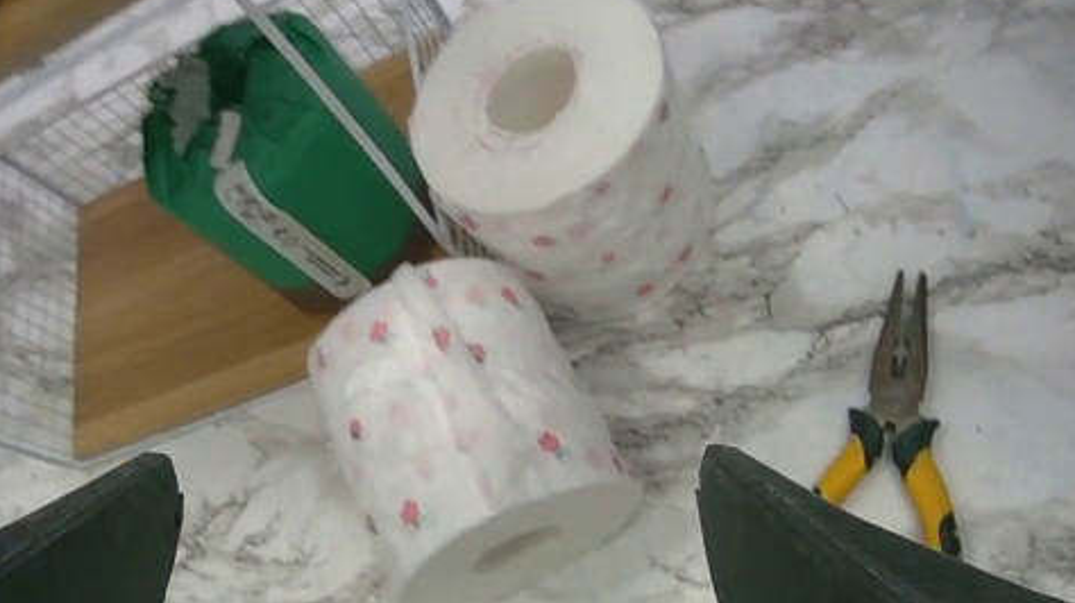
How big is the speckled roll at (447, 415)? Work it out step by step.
Physical size ≈ 15.2 cm
Edge pixels: (381, 286), (535, 584)
Size in pixels = √((535 - 381)² + (584 - 286)²) = 335 px
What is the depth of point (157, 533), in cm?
13.7
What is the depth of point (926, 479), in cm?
34.9
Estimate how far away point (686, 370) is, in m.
0.42
